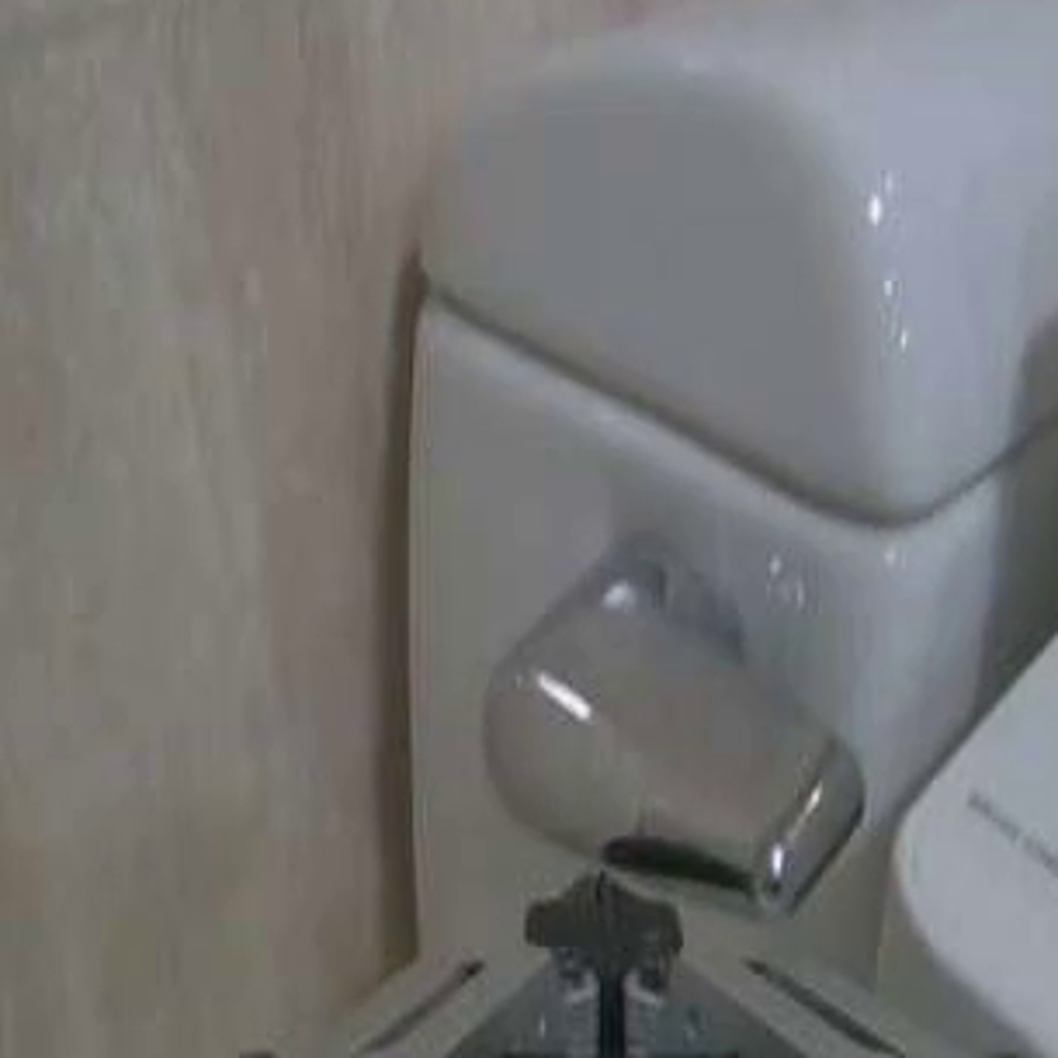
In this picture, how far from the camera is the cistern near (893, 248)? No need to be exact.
21 centimetres.
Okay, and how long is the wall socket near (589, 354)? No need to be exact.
Wall socket not visible.
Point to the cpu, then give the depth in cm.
Not found.
